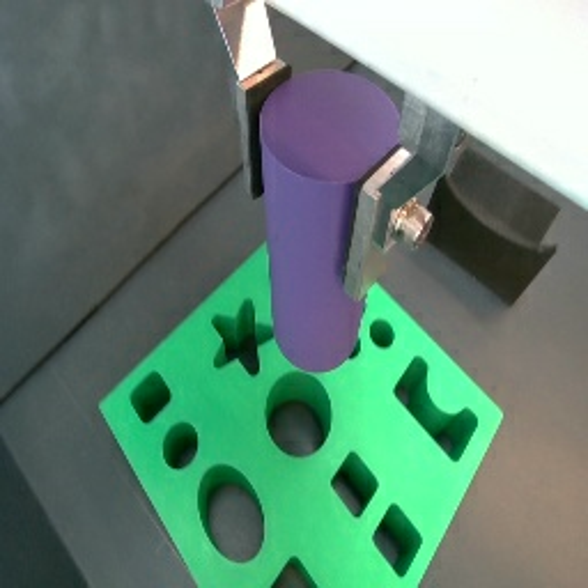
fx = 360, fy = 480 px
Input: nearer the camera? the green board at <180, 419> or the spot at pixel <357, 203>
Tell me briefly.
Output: Going with the spot at pixel <357, 203>.
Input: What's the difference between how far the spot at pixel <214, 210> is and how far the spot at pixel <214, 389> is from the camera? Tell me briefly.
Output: by 143mm
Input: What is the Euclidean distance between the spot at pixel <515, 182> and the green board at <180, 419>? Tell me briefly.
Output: About 421mm.
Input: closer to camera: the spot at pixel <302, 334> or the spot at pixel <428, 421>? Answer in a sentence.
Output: The spot at pixel <302, 334> is closer.
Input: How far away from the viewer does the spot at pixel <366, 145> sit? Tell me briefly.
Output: Estimated at 129mm.
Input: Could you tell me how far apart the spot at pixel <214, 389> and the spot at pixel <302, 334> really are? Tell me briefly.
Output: Somewhere around 136mm.
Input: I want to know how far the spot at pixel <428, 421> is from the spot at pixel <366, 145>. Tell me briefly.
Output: Estimated: 236mm.
